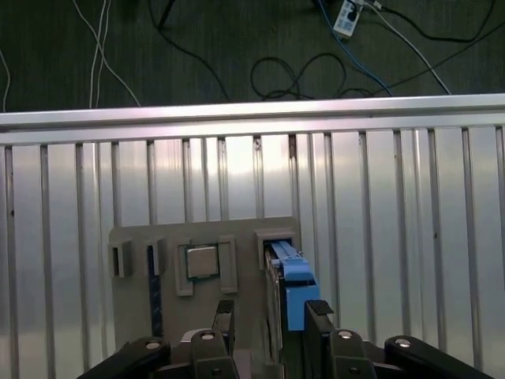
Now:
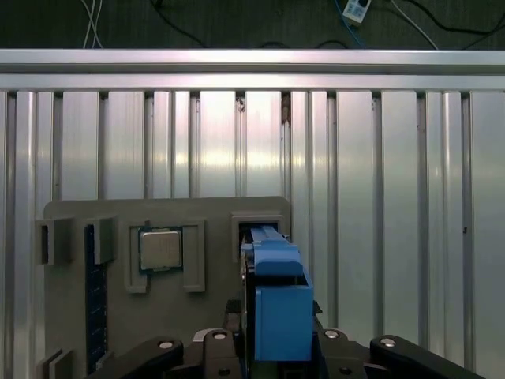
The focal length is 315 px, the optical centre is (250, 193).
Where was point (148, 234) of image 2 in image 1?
[193, 250]
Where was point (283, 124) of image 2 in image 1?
[291, 158]
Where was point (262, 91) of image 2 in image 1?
[273, 134]
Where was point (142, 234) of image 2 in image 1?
[188, 251]
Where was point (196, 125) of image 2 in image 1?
[223, 163]
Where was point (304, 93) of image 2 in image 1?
[306, 135]
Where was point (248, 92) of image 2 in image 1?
[262, 136]
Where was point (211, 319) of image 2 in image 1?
[243, 313]
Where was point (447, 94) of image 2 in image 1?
[416, 131]
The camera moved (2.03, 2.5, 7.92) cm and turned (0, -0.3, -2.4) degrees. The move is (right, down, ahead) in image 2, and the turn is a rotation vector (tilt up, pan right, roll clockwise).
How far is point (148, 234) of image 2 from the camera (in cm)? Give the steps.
Same point in image 1: (193, 250)
Lens distortion: small
Corrected for the turn = (193, 250) rotated by (0, 0.3, 2.4) degrees = (192, 248)
Disparity in x = 192 - 148 = 44 px
Pixels from centre = 192 - 250 = -58 px
Depth = (focal length * move right - pixels from centre * move ahead) / disparity = (315 * 2.03 - (-58) * 7.92) / 44 = (639.45 - (-459.36)) / 44 = 1098.81 / 44 = 25.0 cm
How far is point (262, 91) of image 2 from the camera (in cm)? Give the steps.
Same point in image 1: (273, 134)
Lens distortion: small
Corrected for the turn = (273, 134) rotated by (0, 0.3, 2.4) degrees = (277, 135)
Disparity in y = 135 - 91 = 44 px
Pixels from centre = 135 - 193 = -58 px
Depth = (focal length * move down - pixels from centre * move ahead) / disparity = (315 * 2.5 - (-58) * 7.92) / 44 = (787.5 - (-459.36)) / 44 = 1246.86 / 44 = 28.3 cm
